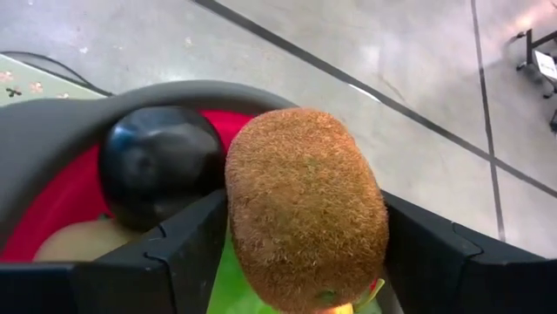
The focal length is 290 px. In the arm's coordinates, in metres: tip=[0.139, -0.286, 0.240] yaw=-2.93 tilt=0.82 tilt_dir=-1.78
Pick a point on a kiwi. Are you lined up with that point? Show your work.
Kiwi: pixel (310, 229)
Going straight down, the gripper lands at: (304, 202)
Gap right in the picture ≈ -0.012 m (as if seen from straight overhead; perspective puts the point's pixel right of the landing spot)
Gap up in the picture ≈ -0.013 m
Picture right, in the arm's axes = (cos(yaw), sin(yaw)) = (cos(-2.93), sin(-2.93)) = (-0.978, -0.210)
Picture up, in the arm's axes = (-sin(yaw), cos(yaw)) = (0.210, -0.978)
Move = gap right × picture right + gap up × picture up = -0.012 × (-0.978, -0.210) + (-0.013) × (0.210, -0.978) = (0.009, 0.015) m
Goal = tip + move = (0.139, -0.286) + (0.009, 0.015) = (0.148, -0.271) m
Length of the move = √(0.009² + 0.015²) = 0.017 m
Lined up (within 0.02 m)? 0.017 < 0.02, so yes
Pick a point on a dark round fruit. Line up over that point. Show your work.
Dark round fruit: pixel (161, 158)
Going straight down, the gripper lands at: (304, 202)
Gap right in the picture ≈ -0.053 m
Gap up in the picture ≈ 0.016 m
Picture right, in the arm's axes = (cos(yaw), sin(yaw)) = (cos(-2.93), sin(-2.93)) = (-0.978, -0.210)
Picture up, in the arm's axes = (-sin(yaw), cos(yaw)) = (0.210, -0.978)
Move = gap right × picture right + gap up × picture up = -0.053 × (-0.978, -0.210) + 0.016 × (0.210, -0.978) = (0.055, -0.005) m
Goal = tip + move = (0.139, -0.286) + (0.055, -0.005) = (0.194, -0.291) m
Length of the move = √(0.055² + (-0.005)²) = 0.055 m
Lined up to begin with (within 0.02 m)? 0.055 ≥ 0.02, so no
